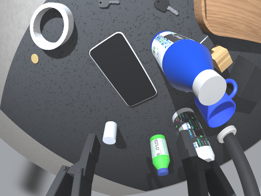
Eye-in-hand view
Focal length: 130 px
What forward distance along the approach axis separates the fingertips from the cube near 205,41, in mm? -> 140mm.
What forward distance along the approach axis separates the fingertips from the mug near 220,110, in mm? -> 126mm.
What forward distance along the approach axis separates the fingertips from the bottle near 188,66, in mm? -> 26mm.
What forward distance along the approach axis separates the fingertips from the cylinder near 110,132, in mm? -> 118mm.
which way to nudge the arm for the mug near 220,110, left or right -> Right.
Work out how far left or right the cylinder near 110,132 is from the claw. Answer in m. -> Left: 0.06m.
